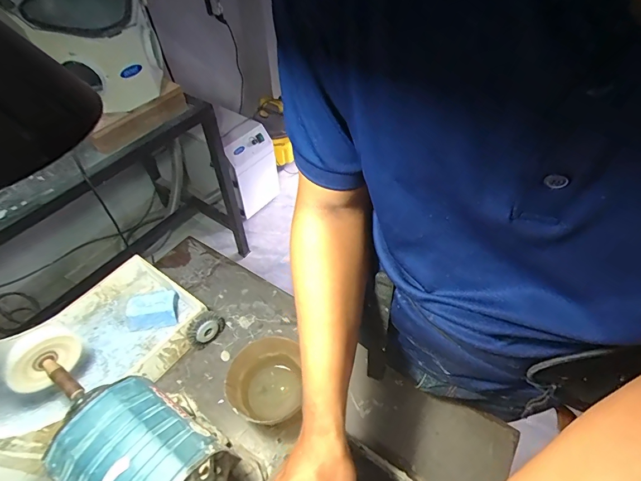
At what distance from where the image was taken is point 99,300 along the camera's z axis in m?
0.663

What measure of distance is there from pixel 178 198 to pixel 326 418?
1.514 metres

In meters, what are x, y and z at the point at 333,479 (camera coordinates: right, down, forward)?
(0.012, 0.232, 0.364)

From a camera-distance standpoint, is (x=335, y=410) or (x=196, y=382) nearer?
(x=335, y=410)

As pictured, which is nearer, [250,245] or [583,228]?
[583,228]

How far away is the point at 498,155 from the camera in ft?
0.782

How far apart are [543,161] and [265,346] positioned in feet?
1.515

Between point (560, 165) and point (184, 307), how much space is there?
0.632m

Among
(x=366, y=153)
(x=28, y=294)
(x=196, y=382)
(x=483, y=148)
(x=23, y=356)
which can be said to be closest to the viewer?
(x=483, y=148)

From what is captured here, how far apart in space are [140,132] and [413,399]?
3.209ft

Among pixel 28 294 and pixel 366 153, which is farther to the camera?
pixel 28 294

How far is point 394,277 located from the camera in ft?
1.269

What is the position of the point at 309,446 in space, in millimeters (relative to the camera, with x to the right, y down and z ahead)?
(-11, 211, 383)

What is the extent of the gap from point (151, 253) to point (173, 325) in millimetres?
1117

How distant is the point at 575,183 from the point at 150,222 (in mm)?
1784

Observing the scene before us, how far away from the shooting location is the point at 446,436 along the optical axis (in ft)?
1.810

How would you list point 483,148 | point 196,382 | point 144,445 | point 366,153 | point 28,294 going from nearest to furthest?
point 483,148 → point 366,153 → point 144,445 → point 196,382 → point 28,294

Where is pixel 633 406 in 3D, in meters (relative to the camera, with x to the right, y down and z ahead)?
(0.256, 0.136, 0.306)

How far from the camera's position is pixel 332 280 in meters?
0.413

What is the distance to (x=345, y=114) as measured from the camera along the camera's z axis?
30.7 cm

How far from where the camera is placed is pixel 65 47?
0.848 metres

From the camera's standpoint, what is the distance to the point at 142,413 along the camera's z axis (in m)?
0.408

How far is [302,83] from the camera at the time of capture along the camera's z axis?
321 millimetres
